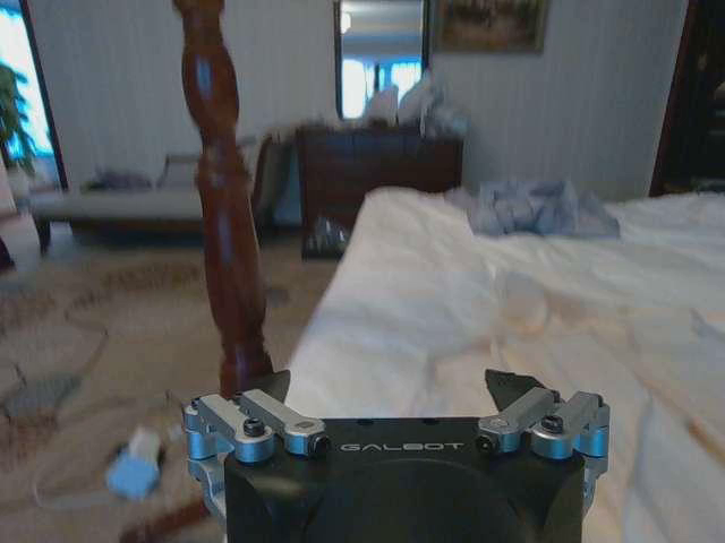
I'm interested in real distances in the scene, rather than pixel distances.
Operator: Distance of the point at x=14, y=299 relative to the point at x=306, y=23? Roughly is fine.
Robot: About 2.6 metres.
Operator: Distance of the point at x=382, y=273 relative to the point at x=689, y=380? Roughly is fine.
Robot: About 0.5 metres.
Operator: Distance of the point at x=320, y=290 relative to the point at x=572, y=143? Roughly is fine.
Robot: About 2.4 metres.
